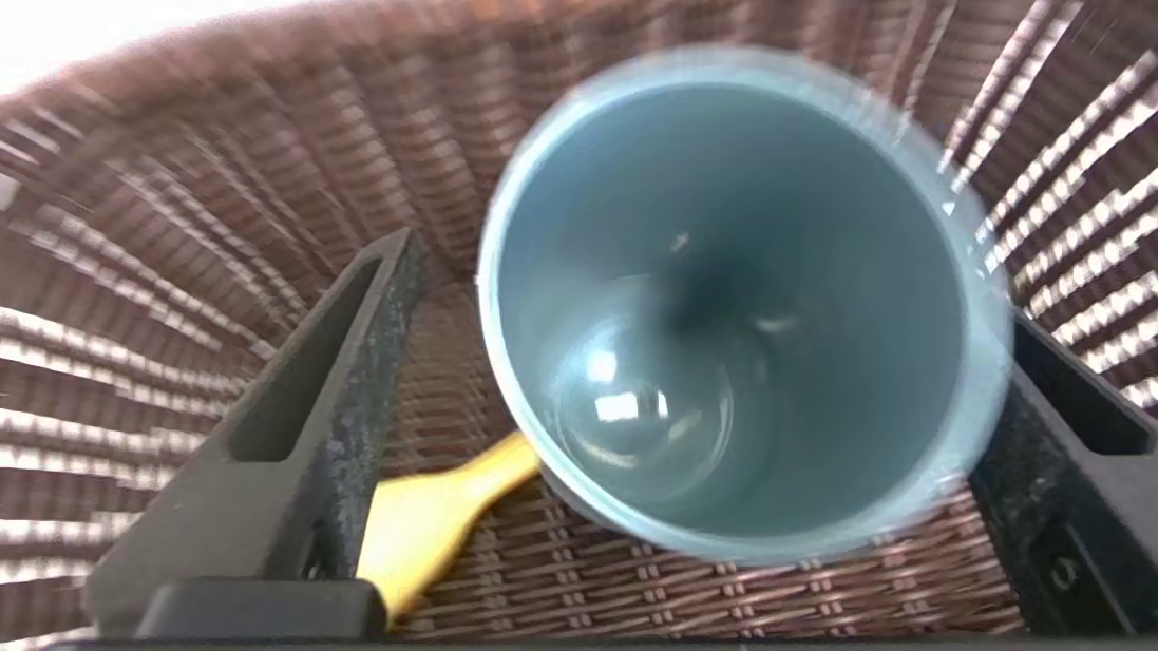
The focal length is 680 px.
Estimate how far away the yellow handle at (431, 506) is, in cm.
19.4
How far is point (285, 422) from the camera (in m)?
0.08
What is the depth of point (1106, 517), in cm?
7.2
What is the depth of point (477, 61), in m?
0.17
